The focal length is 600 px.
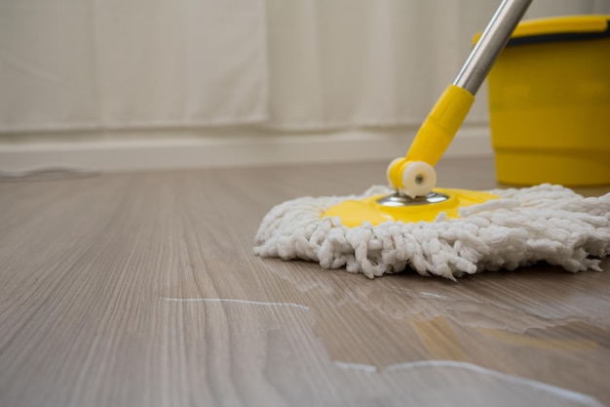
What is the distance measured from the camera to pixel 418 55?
201 cm

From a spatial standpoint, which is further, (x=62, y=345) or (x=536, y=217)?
(x=536, y=217)

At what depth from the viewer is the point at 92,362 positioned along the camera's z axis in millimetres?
381

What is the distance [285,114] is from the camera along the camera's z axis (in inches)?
78.9

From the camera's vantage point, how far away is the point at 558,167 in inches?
47.4

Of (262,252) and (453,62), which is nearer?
(262,252)

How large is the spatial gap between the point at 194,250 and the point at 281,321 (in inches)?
12.2

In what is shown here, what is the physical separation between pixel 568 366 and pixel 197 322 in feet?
0.84

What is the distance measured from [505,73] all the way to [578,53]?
0.14 meters

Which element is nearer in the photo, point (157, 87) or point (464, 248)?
point (464, 248)

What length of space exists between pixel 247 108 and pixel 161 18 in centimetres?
39

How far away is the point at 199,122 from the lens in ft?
6.35

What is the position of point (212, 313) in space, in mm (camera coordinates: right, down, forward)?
(-73, 87, 473)

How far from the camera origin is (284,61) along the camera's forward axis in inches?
77.7

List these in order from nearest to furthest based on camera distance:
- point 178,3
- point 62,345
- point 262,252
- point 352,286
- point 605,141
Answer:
point 62,345 < point 352,286 < point 262,252 < point 605,141 < point 178,3

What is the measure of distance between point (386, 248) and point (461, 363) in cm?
21

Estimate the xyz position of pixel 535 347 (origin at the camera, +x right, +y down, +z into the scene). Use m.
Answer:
(0.15, 0.09, 0.38)

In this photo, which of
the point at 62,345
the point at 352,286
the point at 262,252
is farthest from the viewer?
the point at 262,252

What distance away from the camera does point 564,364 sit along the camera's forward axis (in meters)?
0.35

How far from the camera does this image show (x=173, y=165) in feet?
6.53

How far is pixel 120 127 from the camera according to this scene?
1.92 meters

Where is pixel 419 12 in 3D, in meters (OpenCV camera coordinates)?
(0.38, -0.63, 1.98)

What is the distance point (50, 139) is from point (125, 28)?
0.43m
